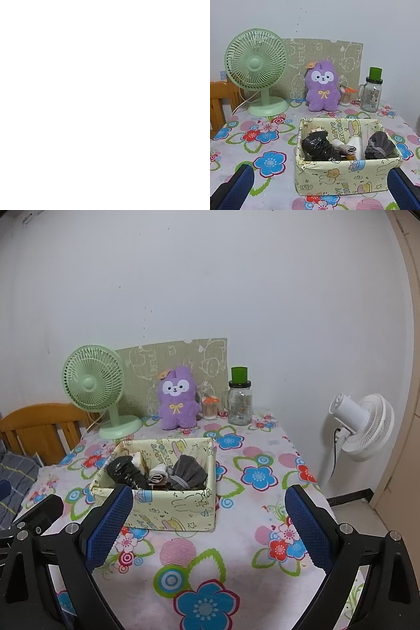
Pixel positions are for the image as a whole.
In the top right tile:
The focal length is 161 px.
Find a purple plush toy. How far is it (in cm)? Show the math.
Position in the image: (322, 86)
Edges: (307, 87), (338, 85)
Size in the image = √((338 − 307)² + (87 − 85)²) = 31 px
Real size ≈ 13.0 cm
Depth = focal length × real size / size in the image = 161 × 13.0 / 31 = 67.5 cm
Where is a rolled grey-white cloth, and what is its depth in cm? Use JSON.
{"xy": [345, 147], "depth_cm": 31.2}
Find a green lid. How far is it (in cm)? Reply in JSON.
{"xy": [376, 73], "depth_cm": 59.8}
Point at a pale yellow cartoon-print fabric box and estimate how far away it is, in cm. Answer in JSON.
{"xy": [344, 177], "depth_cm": 26.5}
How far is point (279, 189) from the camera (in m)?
0.309
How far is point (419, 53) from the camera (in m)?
0.688
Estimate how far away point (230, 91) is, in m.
0.670
